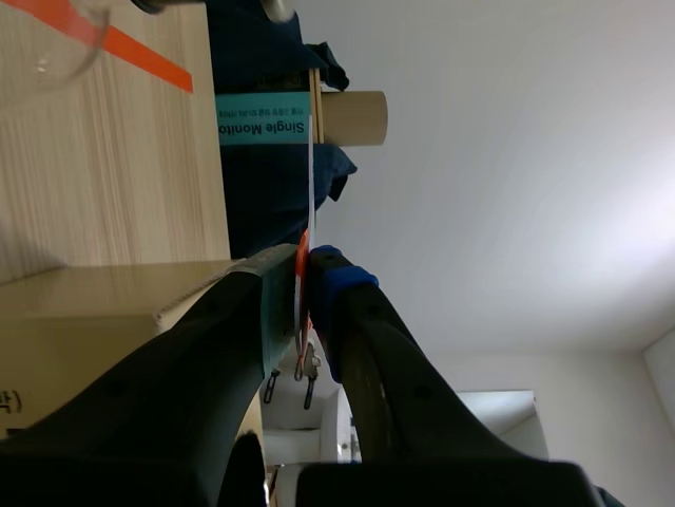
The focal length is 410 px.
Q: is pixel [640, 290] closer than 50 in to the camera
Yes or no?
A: No.
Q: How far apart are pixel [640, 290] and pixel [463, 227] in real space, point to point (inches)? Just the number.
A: 36.8
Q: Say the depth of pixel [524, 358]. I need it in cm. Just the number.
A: 242.0
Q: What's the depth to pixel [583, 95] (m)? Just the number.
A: 1.004
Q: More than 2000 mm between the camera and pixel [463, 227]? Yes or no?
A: No.
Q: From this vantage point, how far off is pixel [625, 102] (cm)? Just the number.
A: 101.6
